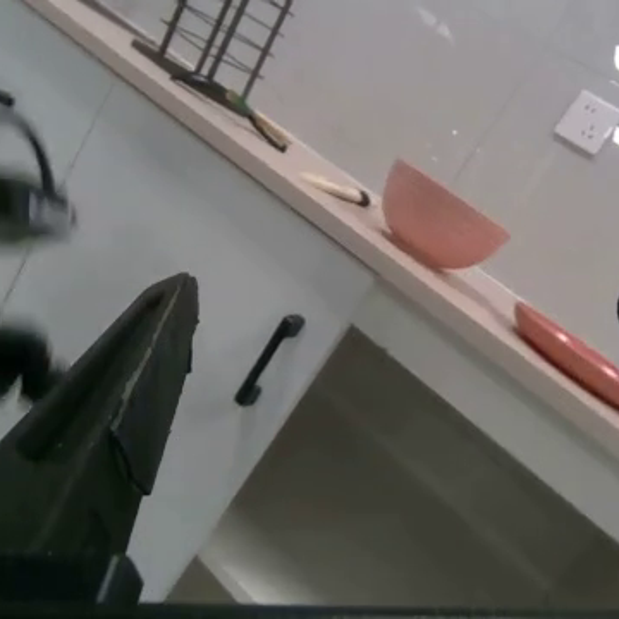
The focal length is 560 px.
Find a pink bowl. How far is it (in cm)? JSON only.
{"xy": [444, 232], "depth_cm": 53.4}
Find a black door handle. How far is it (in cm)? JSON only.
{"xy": [291, 325], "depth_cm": 50.9}
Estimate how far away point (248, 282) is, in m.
0.54
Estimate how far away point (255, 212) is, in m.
0.54
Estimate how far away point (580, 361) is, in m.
0.48
